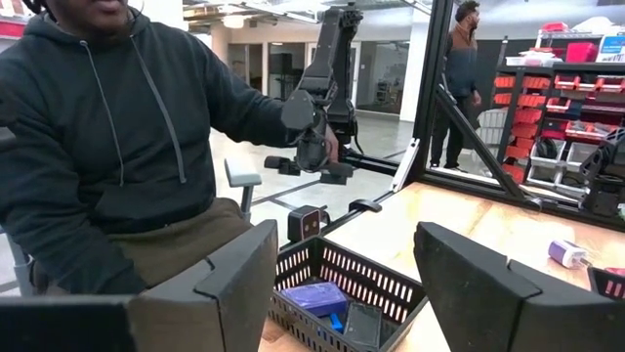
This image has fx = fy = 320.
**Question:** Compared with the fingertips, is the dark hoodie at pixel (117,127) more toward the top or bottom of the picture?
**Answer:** Top.

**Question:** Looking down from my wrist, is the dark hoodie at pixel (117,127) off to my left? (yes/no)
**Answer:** Yes.

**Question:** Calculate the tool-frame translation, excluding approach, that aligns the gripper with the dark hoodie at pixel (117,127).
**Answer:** Left by 284 mm, down by 33 mm.

